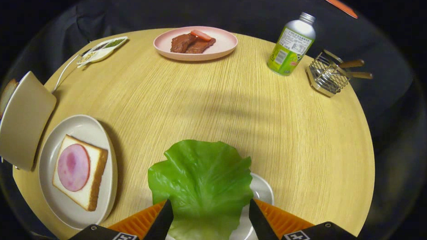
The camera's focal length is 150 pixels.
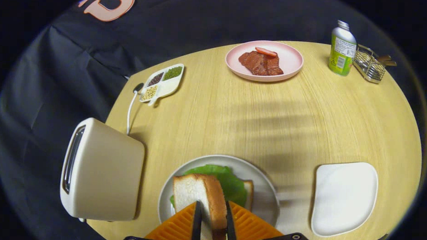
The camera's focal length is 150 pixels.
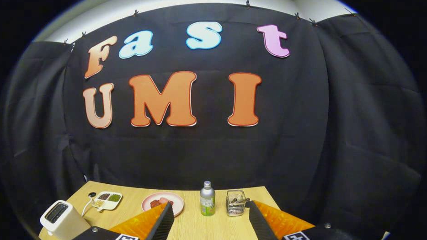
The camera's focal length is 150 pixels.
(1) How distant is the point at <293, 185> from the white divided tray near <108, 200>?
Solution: 42.1in
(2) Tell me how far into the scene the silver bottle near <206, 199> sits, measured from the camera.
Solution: 18.9in
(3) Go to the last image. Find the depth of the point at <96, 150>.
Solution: 32.3in
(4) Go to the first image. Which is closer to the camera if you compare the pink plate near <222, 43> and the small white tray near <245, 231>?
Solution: The small white tray
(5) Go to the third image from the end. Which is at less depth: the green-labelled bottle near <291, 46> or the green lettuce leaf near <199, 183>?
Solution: The green lettuce leaf
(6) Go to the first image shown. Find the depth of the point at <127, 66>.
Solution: 11.4in
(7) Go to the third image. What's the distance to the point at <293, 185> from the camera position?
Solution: 29.2in
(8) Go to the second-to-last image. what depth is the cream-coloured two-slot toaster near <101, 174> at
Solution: 7.5in
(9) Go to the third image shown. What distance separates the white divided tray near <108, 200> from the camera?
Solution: 20.3in
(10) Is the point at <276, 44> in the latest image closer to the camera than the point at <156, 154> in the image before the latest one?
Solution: No
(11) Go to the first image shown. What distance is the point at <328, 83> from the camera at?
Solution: 10.1in
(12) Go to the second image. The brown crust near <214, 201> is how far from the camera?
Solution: 4.4in
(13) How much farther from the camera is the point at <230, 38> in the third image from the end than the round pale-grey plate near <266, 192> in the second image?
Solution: 6.6in
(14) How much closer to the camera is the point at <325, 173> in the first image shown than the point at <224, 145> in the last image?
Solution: 23.4in
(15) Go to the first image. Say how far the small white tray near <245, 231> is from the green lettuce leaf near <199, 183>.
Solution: 4.1in
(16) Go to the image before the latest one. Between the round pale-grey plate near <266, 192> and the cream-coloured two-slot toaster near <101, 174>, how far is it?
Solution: 10.7in
